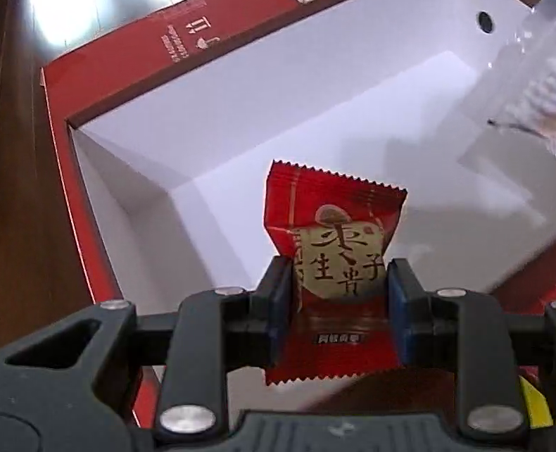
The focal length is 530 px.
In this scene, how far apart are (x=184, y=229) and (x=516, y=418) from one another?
36.6 cm

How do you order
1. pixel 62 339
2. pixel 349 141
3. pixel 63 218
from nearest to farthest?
pixel 62 339, pixel 349 141, pixel 63 218

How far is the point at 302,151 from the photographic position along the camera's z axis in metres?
0.432

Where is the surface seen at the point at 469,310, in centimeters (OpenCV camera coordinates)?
(3.6, 1.7, 9.6)

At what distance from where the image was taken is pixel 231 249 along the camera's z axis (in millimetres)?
396

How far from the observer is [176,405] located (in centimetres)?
7.1

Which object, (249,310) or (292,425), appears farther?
(249,310)

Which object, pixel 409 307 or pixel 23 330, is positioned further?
pixel 23 330

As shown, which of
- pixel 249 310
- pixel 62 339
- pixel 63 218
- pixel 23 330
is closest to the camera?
pixel 62 339

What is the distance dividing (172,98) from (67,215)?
3.512ft

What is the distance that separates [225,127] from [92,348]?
0.339m

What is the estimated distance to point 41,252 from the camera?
49.81 inches

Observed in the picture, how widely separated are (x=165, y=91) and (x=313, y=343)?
258mm

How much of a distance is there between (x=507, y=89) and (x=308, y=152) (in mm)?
251

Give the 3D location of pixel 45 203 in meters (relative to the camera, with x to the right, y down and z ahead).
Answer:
(-0.643, -0.043, 1.349)

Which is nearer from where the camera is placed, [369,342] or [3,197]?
[369,342]

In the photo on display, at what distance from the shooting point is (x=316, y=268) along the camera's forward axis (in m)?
0.151

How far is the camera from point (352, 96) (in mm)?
447

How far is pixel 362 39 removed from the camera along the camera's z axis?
403mm

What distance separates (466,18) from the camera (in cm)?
41.2

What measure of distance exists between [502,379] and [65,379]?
65 mm

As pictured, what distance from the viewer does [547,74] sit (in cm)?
17.3

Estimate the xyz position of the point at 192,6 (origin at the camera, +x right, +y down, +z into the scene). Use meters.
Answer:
(-0.107, -0.255, 0.577)
